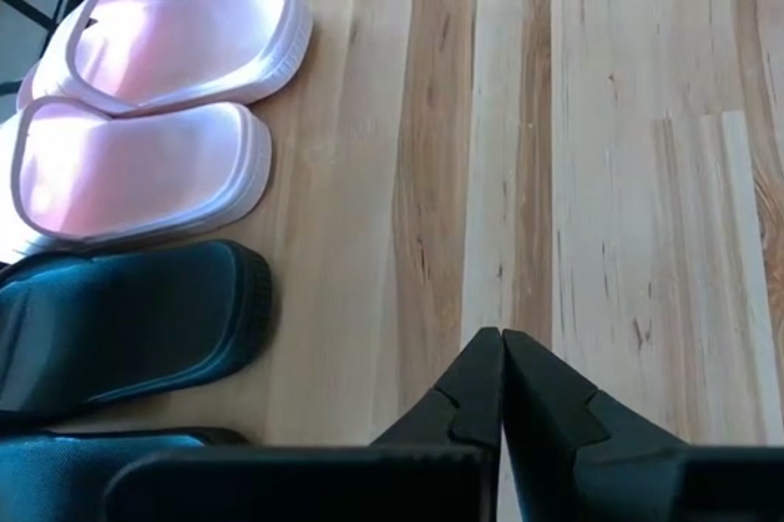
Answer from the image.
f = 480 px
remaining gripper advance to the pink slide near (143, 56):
27.0cm.
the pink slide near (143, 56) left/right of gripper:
Left.
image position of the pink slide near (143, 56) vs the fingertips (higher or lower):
Higher.
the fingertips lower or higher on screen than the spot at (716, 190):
Lower.
